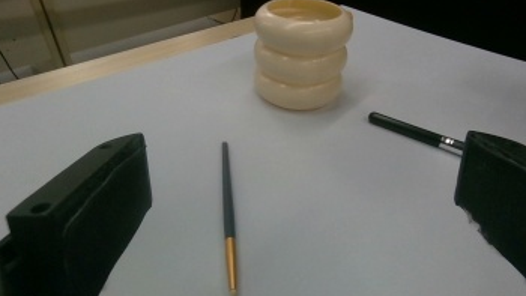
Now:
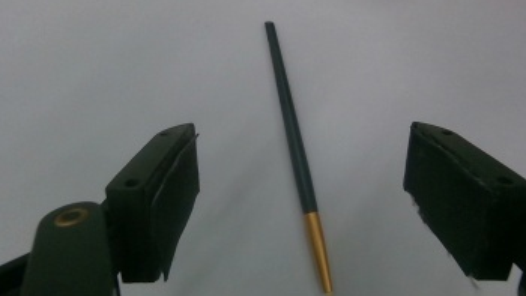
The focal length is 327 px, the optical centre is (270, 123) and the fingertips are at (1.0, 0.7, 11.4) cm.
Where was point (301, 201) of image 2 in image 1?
[224, 232]
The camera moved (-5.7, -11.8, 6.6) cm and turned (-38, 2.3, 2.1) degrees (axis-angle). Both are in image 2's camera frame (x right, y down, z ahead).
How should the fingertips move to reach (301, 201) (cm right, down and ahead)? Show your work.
In image 1: (224, 232)
Lens distortion: small
With the camera's turn undone = (224, 232) rotated by (38, -2.3, -2.1) degrees = (210, 9)
Disparity in y = 9 - 201 = -192 px
Pixels from centre = 9 - 123 = -114 px
Depth = (focal length × move down - pixels from centre × move ahead) / disparity = (327 × (-11.8) - (-114) × 6.6) / (-192) = (-3858.6 - (-752.4)) / (-192) = -3106.2 / (-192) = 16.2 cm
Right of the camera = (x - centre x) × depth / focal length = (301 - 270) × 16.2 / 327 = 1.5 cm
Down from the camera = (y - centre y) × depth / focal length = (201 - 123) × 16.2 / 327 = 3.9 cm
Offset = (right, down, depth) - fingertips = (1.5, 3.9, 16.2) - (1.0, 0.7, 11.4) = (0.5, 3.2, 4.8) cm
Between the fingers? no
